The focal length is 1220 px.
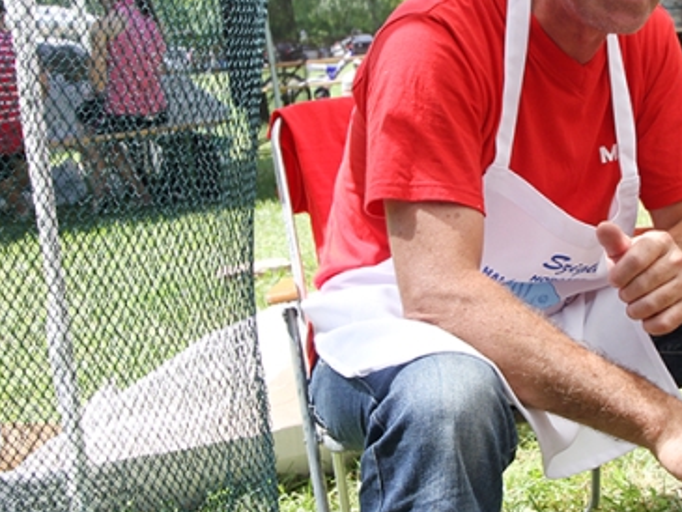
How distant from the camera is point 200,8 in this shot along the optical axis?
1.94m

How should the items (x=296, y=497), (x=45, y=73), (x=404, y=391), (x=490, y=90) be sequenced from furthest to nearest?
(x=296, y=497) > (x=45, y=73) > (x=490, y=90) > (x=404, y=391)

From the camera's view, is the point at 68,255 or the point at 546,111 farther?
the point at 68,255

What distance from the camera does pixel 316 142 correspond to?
2382 millimetres

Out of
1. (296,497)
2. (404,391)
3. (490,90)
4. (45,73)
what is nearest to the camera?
(404,391)

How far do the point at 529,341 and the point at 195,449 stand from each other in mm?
1030

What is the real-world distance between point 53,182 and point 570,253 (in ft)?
3.22

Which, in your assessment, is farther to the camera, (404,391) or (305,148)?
(305,148)

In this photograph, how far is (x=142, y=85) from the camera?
1.99m

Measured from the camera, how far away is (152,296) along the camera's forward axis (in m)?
2.15

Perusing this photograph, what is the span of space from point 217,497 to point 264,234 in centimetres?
488

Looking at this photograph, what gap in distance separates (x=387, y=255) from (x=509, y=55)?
0.37 m

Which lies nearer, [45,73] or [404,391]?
[404,391]

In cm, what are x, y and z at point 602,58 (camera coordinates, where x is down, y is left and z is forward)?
(-34, -44, 203)

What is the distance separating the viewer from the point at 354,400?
1767 millimetres

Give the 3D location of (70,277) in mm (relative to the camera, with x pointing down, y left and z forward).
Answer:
(41, 536, 2524)

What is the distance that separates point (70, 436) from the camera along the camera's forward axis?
8.04 ft

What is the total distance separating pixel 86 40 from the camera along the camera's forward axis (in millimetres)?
2091

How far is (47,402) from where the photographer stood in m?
2.96

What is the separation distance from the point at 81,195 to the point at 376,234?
60 cm

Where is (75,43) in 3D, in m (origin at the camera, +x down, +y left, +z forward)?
(-0.36, 0.45, 2.14)

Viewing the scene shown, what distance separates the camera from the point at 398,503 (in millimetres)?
1510

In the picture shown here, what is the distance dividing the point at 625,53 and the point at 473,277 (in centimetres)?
62
